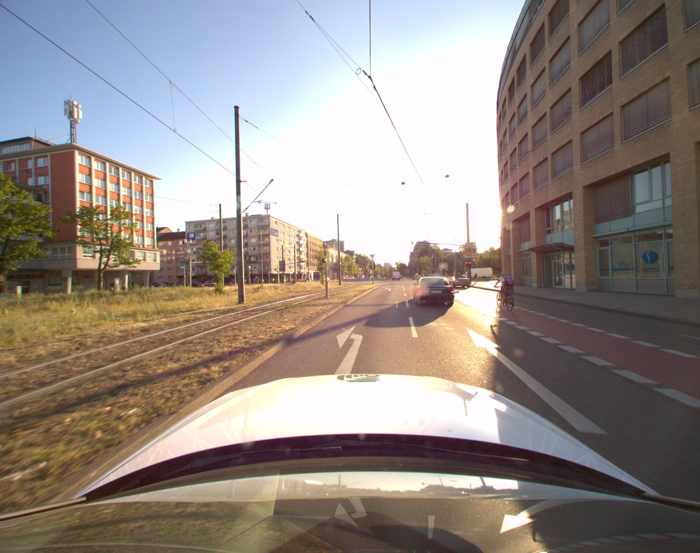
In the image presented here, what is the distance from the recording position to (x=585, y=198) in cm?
1701

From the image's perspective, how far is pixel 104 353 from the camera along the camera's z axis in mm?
5488

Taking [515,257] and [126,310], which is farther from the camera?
[515,257]

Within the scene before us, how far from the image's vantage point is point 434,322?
27.2 ft

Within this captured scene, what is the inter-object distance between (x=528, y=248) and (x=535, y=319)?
20.0 meters

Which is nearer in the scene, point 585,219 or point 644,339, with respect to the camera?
point 644,339

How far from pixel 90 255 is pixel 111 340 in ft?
165

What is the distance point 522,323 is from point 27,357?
11924mm

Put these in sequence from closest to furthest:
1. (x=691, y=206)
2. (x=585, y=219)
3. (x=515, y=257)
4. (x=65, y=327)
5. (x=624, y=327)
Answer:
(x=624, y=327) → (x=65, y=327) → (x=691, y=206) → (x=585, y=219) → (x=515, y=257)

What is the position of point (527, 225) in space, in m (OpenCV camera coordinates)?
(16.98, -4.84, 25.76)

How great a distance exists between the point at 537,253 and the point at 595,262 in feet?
18.7

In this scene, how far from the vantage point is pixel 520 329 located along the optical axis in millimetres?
7173

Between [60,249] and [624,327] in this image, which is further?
[60,249]

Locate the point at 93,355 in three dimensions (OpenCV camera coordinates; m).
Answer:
(-5.34, 1.63, 5.34)

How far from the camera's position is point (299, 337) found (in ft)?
21.2

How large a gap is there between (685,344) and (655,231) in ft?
40.0

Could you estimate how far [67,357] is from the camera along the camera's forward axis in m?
5.17

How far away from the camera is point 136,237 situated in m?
49.6

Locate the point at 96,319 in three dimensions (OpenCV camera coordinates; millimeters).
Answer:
(-9878, 1676, 10022)

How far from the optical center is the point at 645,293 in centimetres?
1421

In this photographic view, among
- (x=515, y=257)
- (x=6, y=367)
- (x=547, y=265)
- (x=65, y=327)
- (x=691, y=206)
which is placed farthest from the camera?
(x=515, y=257)

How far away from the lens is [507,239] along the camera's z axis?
32.9m

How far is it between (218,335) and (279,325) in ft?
5.16
